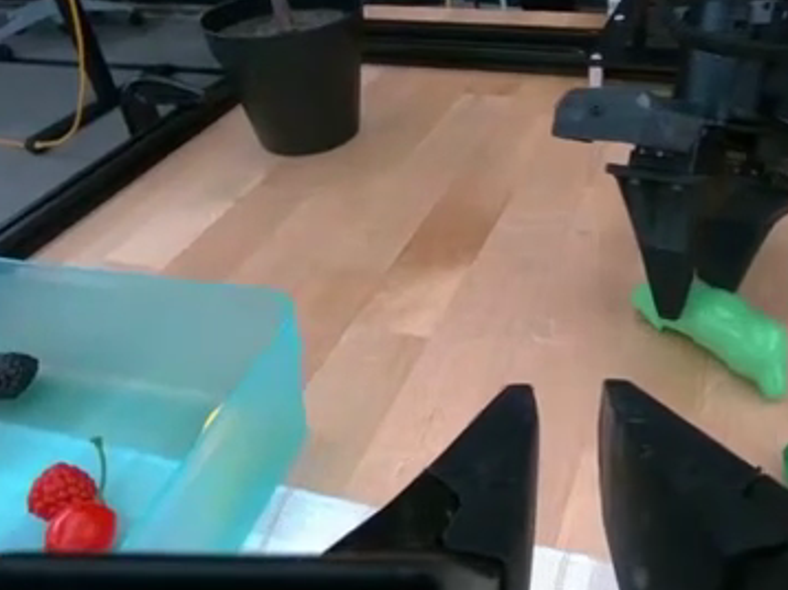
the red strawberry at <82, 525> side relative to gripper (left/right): left
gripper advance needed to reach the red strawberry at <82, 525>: 12 centimeters
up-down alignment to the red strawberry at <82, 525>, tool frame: down by 11 centimeters
